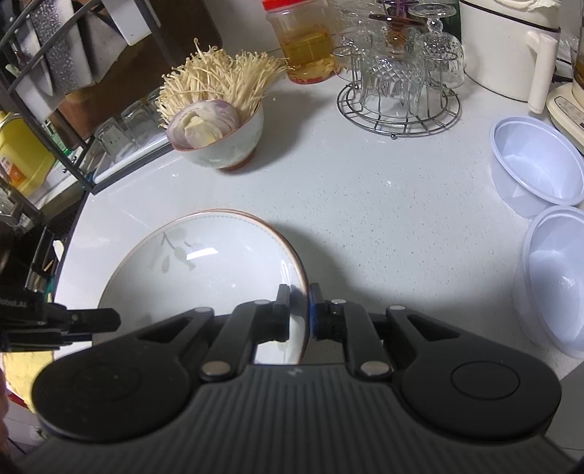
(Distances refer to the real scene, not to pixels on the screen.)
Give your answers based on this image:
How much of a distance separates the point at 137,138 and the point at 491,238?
556 millimetres

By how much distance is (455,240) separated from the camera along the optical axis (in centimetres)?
19.9

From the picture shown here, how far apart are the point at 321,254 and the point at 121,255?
262mm

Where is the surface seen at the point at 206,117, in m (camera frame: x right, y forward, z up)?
(-0.088, 0.240, 0.104)

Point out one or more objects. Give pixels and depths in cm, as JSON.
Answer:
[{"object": "white bowl", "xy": [222, 146], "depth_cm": 26.3}, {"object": "red-lidded jar", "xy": [306, 43], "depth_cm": 36.1}]

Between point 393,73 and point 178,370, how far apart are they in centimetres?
28.0

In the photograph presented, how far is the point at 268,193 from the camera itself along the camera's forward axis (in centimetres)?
28.6

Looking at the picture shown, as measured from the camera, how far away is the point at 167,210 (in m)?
0.322

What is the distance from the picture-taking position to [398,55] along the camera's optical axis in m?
0.217

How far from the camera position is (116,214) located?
357mm

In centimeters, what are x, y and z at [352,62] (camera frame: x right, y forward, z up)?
(6.9, 28.5, 19.8)

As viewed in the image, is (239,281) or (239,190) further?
(239,190)

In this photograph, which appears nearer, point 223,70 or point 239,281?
point 239,281

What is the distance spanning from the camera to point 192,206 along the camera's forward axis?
1.021 ft

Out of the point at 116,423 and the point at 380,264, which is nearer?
the point at 116,423

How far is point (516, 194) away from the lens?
0.177 meters

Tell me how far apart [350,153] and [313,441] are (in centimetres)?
28.4

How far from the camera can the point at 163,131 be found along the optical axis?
431 millimetres
